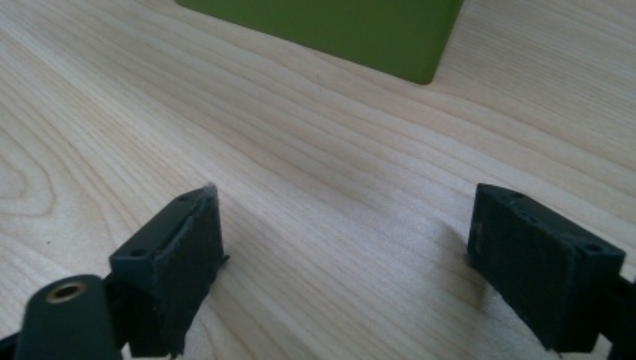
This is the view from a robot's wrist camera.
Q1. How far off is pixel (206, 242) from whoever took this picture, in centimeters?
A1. 7.7 cm

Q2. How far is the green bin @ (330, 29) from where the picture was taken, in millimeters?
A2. 137 mm

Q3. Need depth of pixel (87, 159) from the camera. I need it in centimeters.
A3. 12.0 cm

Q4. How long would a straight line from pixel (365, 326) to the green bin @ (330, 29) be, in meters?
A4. 0.114 m

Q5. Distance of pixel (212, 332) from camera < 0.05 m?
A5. no

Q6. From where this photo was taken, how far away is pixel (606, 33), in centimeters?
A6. 15.3 cm

